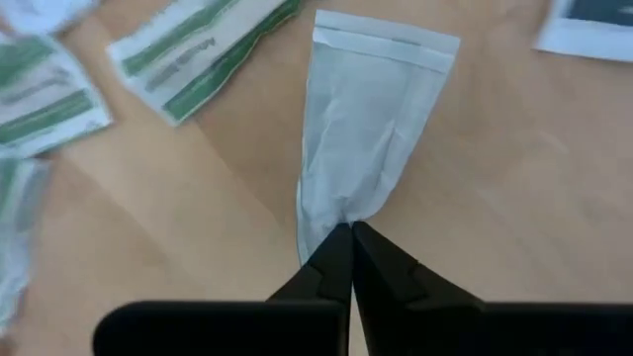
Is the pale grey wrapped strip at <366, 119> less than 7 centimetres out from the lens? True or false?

false

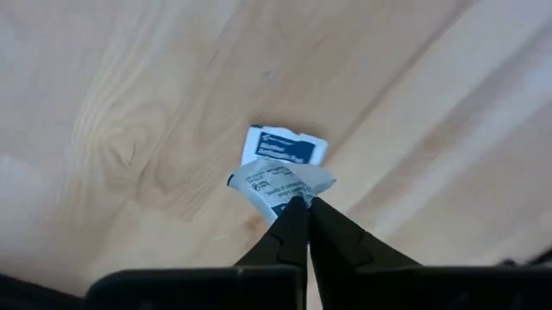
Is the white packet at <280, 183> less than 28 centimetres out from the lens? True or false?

true

